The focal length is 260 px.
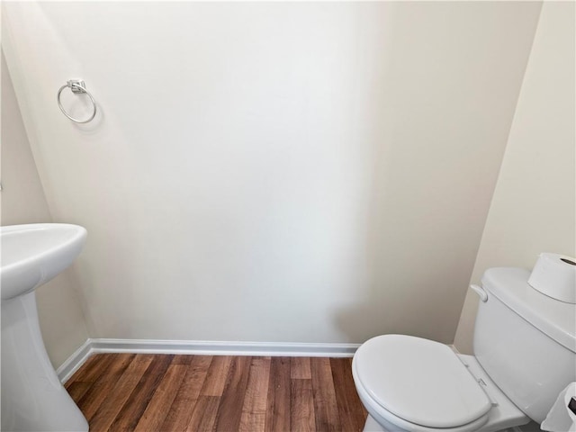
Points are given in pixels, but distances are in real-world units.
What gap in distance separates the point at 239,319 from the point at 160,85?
121 centimetres

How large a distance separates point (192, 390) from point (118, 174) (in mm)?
1114

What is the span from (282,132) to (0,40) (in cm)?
118

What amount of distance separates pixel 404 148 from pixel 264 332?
120 cm

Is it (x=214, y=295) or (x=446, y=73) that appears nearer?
(x=446, y=73)

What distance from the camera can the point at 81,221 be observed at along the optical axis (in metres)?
1.27

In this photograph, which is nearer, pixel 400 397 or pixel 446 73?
pixel 400 397

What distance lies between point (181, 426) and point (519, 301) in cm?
140

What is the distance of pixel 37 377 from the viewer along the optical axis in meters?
0.95

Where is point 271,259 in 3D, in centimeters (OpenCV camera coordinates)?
(-9, 22, 131)

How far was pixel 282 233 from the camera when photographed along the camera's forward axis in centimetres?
127

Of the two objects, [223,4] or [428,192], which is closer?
[223,4]

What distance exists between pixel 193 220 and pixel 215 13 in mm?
871

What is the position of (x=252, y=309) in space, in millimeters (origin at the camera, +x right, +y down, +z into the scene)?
(-195, 510, 1407)

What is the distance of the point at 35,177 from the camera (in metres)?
1.19

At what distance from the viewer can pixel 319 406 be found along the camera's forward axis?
1220 millimetres

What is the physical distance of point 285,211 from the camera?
4.06ft

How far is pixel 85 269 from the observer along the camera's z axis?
1.34 meters

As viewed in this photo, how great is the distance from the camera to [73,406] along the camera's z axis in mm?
1068

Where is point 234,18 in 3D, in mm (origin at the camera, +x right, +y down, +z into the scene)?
(-211, -779, 1015)

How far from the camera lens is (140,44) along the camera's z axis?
104cm
